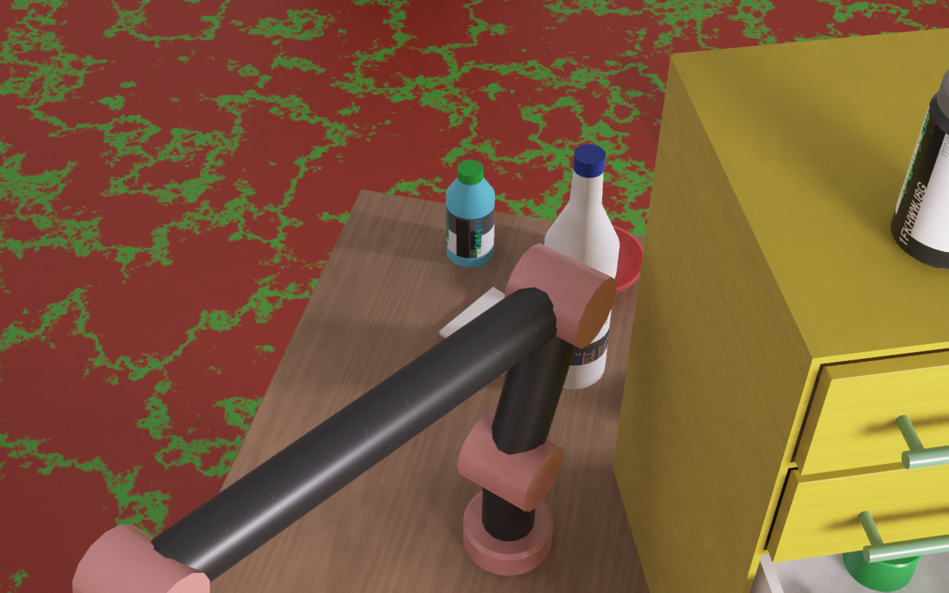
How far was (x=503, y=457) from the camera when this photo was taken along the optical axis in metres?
1.117

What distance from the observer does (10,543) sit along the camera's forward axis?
7.131 feet

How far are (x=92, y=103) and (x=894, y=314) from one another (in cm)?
263.1

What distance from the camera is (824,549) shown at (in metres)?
0.860

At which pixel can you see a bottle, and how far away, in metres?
(470,216), 1.451 metres

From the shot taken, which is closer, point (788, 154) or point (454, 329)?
point (788, 154)

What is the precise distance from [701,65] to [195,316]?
180.0 centimetres

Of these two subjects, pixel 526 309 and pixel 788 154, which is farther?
pixel 526 309

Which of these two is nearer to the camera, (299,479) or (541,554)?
(299,479)

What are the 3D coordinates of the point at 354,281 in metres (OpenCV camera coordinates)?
(-0.144, -0.018, 1.492)

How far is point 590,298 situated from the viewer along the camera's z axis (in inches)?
40.60

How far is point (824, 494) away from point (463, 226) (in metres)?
0.726

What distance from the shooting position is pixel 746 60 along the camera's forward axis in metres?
0.932

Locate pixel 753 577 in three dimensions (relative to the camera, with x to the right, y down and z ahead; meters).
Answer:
(0.200, 0.201, 0.895)

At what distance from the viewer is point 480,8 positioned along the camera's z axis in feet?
10.992

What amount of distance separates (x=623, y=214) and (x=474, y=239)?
53.06 inches

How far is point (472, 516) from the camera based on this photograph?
1.217 m

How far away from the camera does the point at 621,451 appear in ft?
4.104
